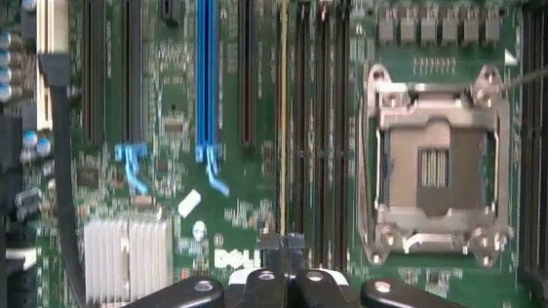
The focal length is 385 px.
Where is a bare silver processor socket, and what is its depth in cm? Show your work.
Position in the image: (432, 164)
Endpoints: (434, 84), (434, 251)
Apparent size = 251 - 84 = 167 px
Real size ≈ 8.5 cm
Distance = focal length × real size / apparent size = 385 × 8.5 / 167 = 19.6 cm
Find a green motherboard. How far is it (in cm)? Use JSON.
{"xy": [169, 75], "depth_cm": 20.5}
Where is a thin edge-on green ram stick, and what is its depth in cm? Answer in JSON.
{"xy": [282, 105], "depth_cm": 19.7}
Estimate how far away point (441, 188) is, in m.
0.19
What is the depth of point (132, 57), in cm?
19.8
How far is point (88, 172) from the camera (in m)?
0.21
